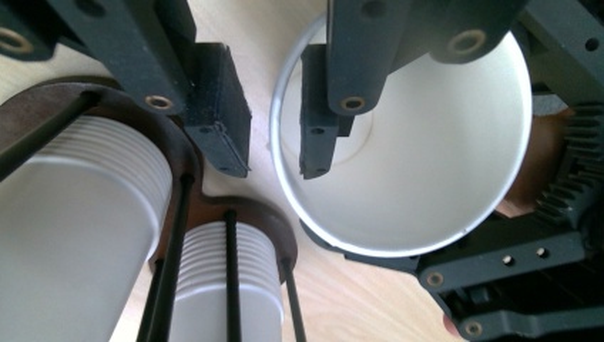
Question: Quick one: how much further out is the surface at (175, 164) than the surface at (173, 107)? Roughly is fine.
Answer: approximately 11 centimeters

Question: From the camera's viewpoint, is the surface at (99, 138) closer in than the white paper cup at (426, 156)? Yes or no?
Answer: no

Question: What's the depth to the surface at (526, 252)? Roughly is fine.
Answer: approximately 9 centimeters

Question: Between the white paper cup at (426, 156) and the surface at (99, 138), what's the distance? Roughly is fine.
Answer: approximately 14 centimeters

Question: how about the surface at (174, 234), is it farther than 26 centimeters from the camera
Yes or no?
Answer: no

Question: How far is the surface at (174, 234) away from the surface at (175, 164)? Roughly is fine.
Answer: approximately 5 centimeters

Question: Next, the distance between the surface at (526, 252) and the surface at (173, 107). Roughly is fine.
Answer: approximately 11 centimeters

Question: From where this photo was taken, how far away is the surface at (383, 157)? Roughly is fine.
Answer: approximately 14 centimeters

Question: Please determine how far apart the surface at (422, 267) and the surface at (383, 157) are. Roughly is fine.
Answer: approximately 5 centimeters

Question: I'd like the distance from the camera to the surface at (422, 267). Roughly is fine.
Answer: approximately 10 centimeters

